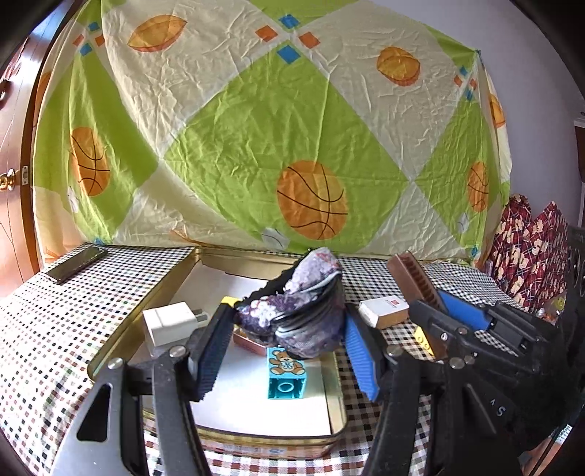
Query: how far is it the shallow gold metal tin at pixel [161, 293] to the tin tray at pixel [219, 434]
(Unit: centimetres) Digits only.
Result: 19.5
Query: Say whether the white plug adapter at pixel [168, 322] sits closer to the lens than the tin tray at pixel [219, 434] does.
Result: No
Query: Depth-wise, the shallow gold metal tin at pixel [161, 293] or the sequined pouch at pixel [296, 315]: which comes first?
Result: sequined pouch
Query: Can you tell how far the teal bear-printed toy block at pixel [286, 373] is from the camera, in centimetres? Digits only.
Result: 15.9
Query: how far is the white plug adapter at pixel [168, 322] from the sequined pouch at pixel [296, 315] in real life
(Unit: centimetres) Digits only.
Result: 13.7
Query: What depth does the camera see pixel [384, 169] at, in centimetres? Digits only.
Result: 43.1
